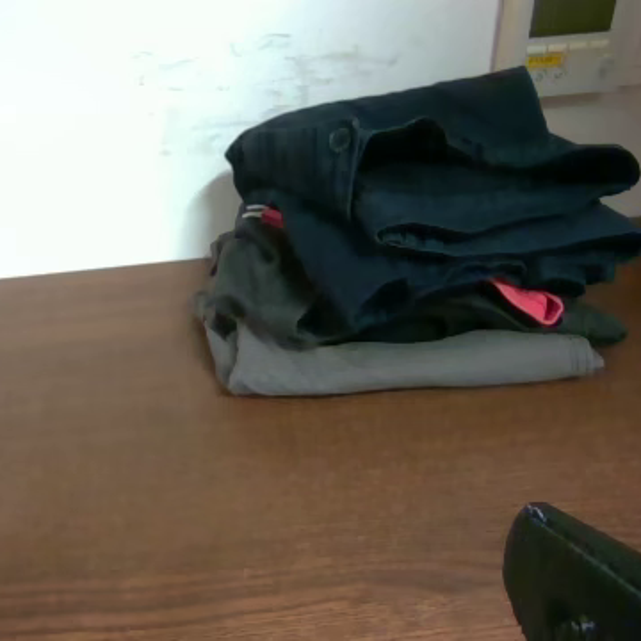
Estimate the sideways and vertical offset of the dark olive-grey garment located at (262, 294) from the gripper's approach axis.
right 1.4 cm, down 8.2 cm
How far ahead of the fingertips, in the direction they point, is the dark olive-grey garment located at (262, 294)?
30.4 cm
